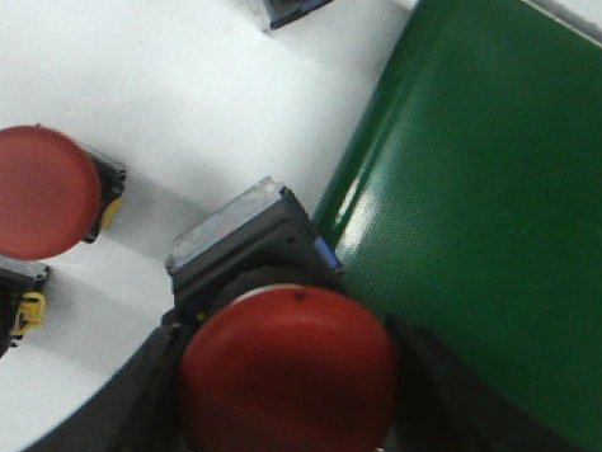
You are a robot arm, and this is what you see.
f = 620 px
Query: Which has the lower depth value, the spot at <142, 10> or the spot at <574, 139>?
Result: the spot at <574, 139>
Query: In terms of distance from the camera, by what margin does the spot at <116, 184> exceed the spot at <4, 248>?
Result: 0.039 m
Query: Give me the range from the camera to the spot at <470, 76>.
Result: 0.199 m
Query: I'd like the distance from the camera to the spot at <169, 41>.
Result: 0.248 m
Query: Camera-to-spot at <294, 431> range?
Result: 0.105 m
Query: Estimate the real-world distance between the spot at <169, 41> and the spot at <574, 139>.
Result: 0.154 m
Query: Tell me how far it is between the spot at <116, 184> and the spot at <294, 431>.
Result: 0.135 m
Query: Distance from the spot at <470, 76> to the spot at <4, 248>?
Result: 0.150 m
